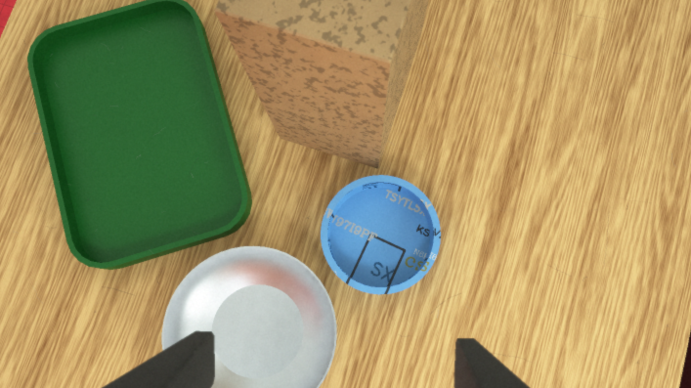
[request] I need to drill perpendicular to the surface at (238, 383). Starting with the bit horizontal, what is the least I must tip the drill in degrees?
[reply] 60
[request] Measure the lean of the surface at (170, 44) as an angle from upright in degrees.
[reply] 90
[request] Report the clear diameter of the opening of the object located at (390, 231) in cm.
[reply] 6.7
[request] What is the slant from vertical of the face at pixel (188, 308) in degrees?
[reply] 44
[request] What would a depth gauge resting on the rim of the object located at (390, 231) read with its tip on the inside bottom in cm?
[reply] 1.6
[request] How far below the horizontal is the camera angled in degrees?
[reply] 79
